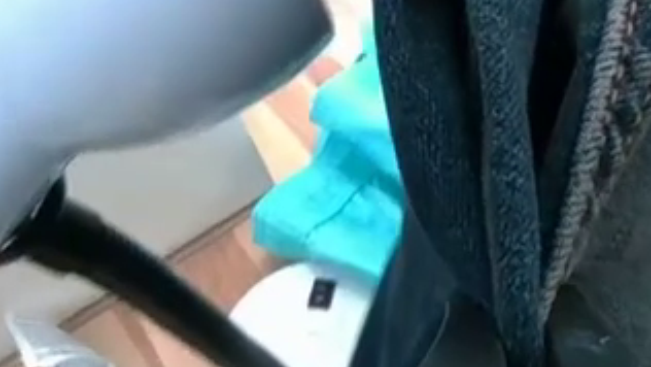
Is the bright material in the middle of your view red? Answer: No, it's turquoise.
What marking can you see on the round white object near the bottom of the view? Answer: A small dark rectangle
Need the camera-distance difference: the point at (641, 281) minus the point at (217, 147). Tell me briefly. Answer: Looks like -0.366 metres.
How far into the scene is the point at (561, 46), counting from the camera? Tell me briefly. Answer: The depth is 0.099 metres.
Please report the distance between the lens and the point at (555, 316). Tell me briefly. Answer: The depth is 0.087 metres.
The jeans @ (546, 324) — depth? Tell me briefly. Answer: That's 0.084 metres.
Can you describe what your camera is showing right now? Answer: Dark blue denim fills the right side, with bright turquoise material and a round white object behind it on a wood-look floor, and a blurry pale object with a black rod on the left.
